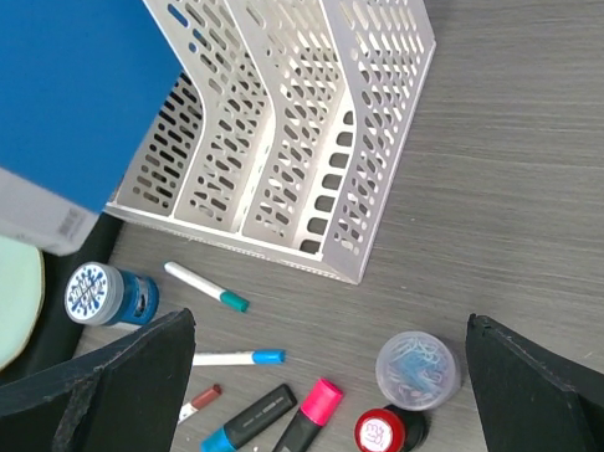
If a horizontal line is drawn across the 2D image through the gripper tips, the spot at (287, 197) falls above it.
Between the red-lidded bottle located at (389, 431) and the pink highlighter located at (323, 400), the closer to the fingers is the red-lidded bottle.
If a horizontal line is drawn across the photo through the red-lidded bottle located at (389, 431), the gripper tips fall above it.
